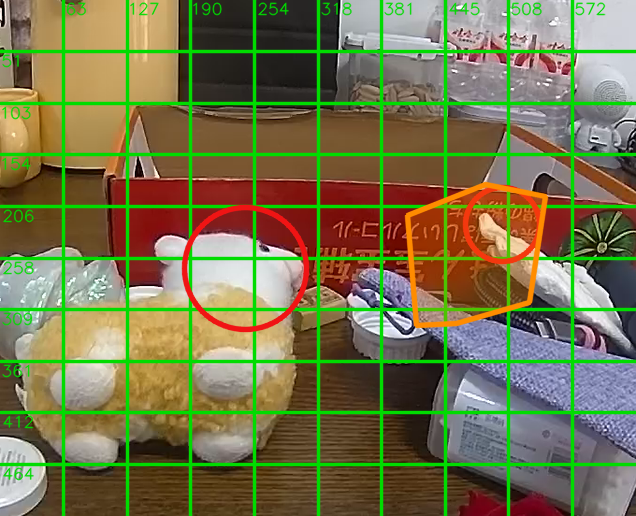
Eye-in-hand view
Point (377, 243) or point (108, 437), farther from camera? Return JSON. {"value": "point (377, 243)"}
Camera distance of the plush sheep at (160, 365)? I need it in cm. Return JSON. {"value_cm": 23.3}
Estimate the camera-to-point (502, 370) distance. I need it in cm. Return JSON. {"value_cm": 23.9}
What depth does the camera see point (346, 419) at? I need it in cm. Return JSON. {"value_cm": 28.9}
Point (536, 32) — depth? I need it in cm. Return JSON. {"value_cm": 83.1}
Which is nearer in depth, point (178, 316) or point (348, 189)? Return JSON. {"value": "point (178, 316)"}
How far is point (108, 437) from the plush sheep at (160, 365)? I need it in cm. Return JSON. {"value_cm": 3.4}
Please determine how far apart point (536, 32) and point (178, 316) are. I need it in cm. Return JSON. {"value_cm": 74.2}
